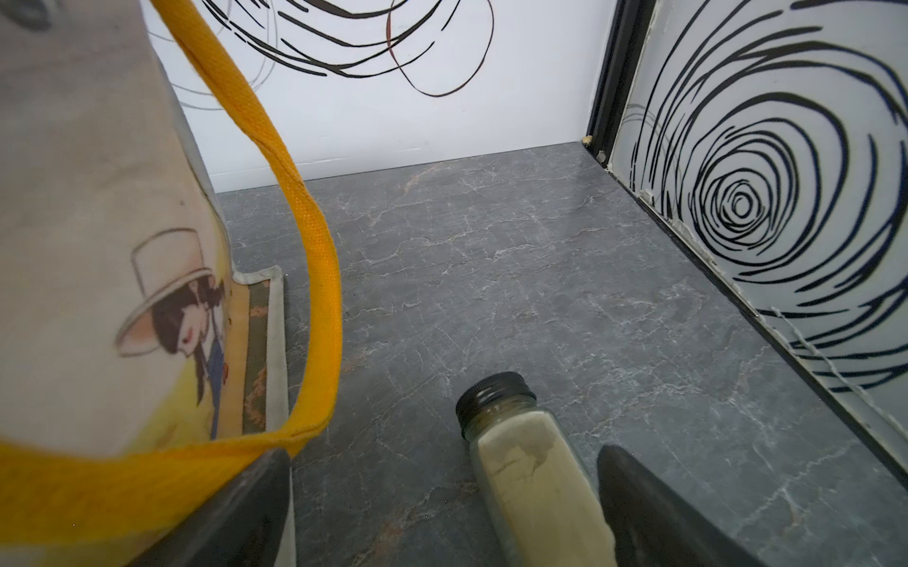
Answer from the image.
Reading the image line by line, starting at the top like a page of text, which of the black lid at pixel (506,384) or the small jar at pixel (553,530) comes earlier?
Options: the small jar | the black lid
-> the black lid
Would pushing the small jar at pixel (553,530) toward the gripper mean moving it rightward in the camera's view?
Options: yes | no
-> no
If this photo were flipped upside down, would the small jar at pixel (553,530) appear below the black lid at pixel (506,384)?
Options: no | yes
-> no
